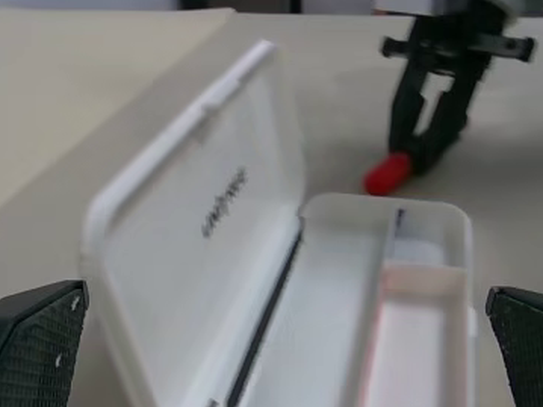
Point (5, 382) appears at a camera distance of 6.6 cm.
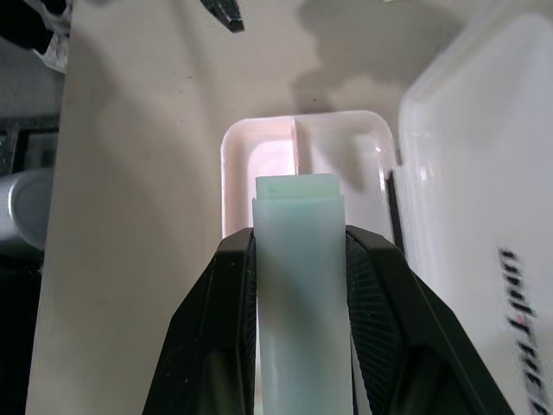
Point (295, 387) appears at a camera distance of 9.3 cm.
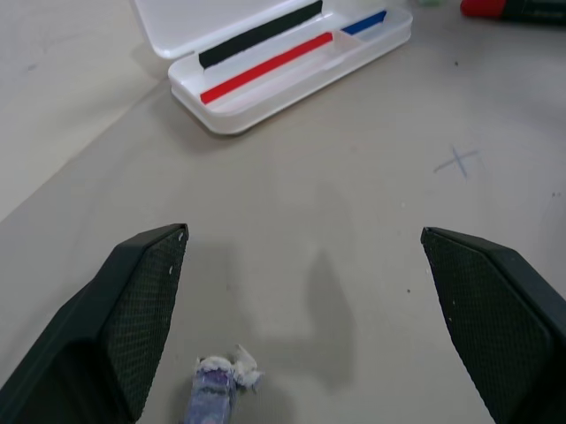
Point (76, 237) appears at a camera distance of 19.4 cm.
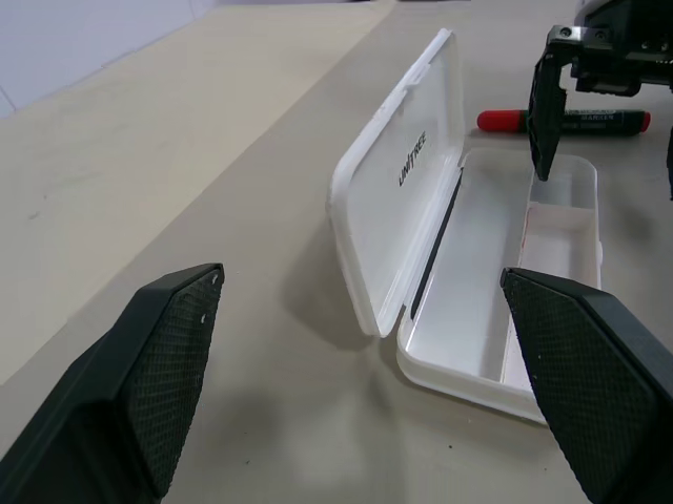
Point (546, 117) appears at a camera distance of 23.1 cm.
